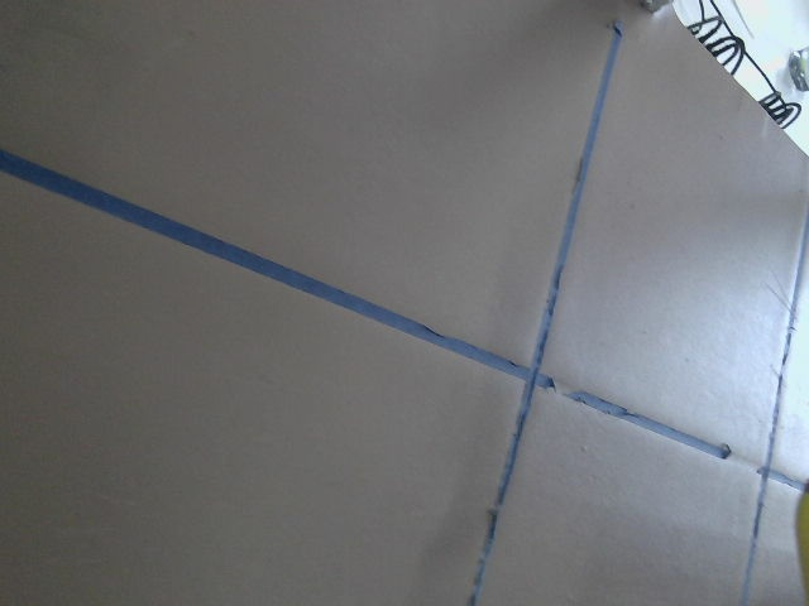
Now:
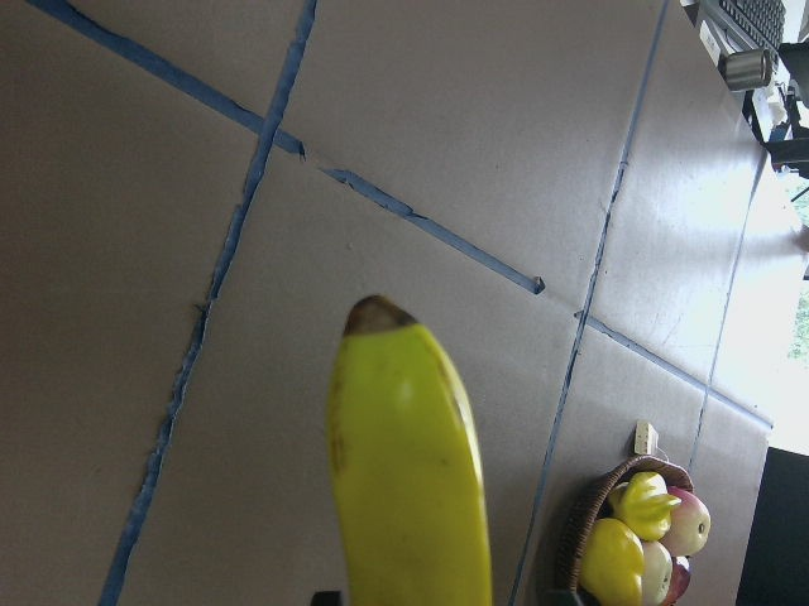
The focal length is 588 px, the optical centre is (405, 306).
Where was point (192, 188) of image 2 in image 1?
[488, 428]
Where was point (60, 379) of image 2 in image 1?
[416, 577]
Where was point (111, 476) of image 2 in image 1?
out of view
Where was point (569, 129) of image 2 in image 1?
[741, 312]
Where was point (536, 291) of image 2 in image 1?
[724, 456]
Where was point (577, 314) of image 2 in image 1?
[759, 471]
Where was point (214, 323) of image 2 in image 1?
[501, 524]
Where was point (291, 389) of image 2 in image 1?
[548, 567]
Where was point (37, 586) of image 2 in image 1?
out of view
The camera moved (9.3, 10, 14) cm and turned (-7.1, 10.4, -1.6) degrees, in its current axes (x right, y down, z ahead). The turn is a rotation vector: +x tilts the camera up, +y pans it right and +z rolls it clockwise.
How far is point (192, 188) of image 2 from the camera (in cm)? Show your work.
In image 1: (488, 428)
Lens distortion: small
Without the rotation = (488, 428) rotated by (7.1, -10.4, 1.6) degrees = (378, 353)
Parallax in x = 378 - 192 = 186 px
Pixels from centre = 378 - 405 = -27 px
Depth = (focal length * move right - pixels from centre * move ahead) / parallax = (588 * 9.3 - (-27) * 14) / 186 = (5468.4 - (-378)) / 186 = 5846.4 / 186 = 31.4 cm
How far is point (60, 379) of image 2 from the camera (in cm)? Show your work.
In image 1: (416, 577)
Lens distortion: small
Without the rotation = (416, 577) rotated by (7.1, -10.4, 1.6) degrees = (304, 495)
Parallax in x = 304 - 60 = 244 px
Pixels from centre = 304 - 405 = -101 px
Depth = (focal length * move right - pixels from centre * move ahead) / parallax = (588 * 9.3 - (-101) * 14) / 244 = (5468.4 - (-1414)) / 244 = 6882.4 / 244 = 28.2 cm
